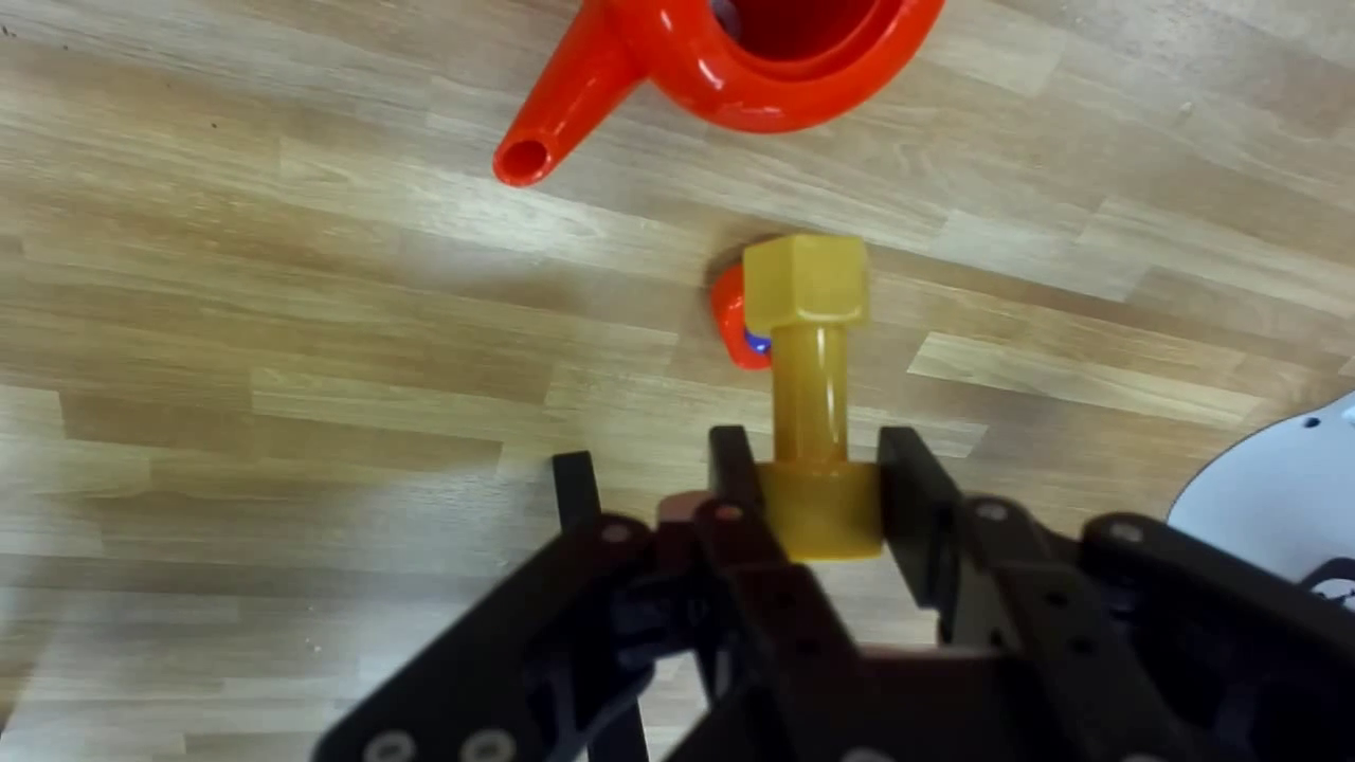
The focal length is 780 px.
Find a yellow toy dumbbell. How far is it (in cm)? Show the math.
Position in the image: (810, 393)
Edge pixels: (799, 234), (820, 561)
Apparent size = √((820 - 799)² + (561 - 234)²) = 328 px
Real size ≈ 6.7 cm
Depth = focal length · real size / apparent size = 780 · 6.7 / 328 = 15.9 cm
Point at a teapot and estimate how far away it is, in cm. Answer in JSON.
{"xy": [730, 90], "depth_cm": 21.1}
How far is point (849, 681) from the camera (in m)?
0.08
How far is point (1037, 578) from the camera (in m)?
0.10
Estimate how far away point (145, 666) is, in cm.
43.7
